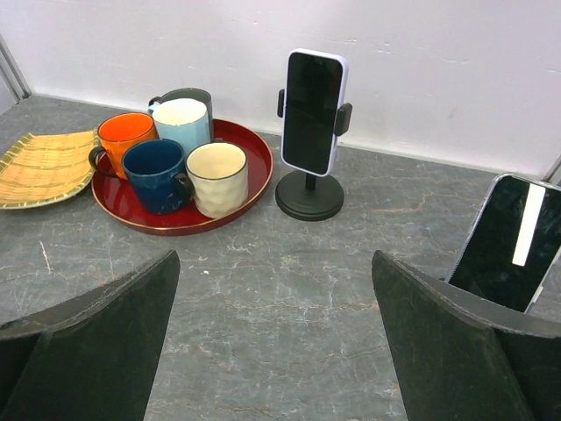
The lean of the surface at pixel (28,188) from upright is 81°.
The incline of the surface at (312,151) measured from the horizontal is 82°.
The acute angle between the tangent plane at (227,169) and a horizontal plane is 1°.
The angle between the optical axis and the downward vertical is 45°.
